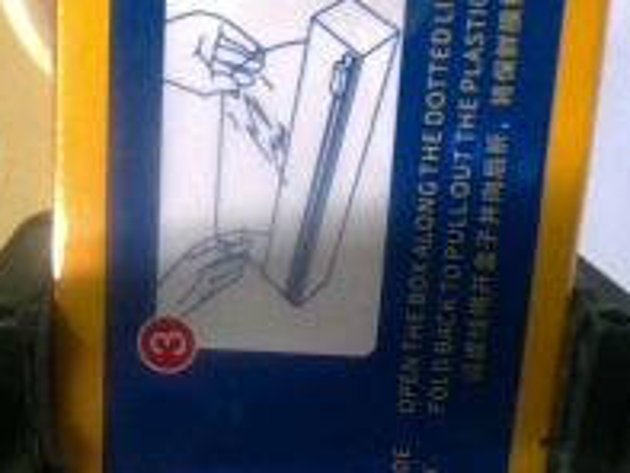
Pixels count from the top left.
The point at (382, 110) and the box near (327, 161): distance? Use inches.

0.3 inches.

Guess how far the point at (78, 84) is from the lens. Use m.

0.071 metres.

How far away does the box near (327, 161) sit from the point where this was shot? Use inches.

2.9 inches.

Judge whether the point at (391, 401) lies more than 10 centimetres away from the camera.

Nope.

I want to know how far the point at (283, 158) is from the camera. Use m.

0.074 metres.

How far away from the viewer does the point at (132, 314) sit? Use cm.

7.6 centimetres.

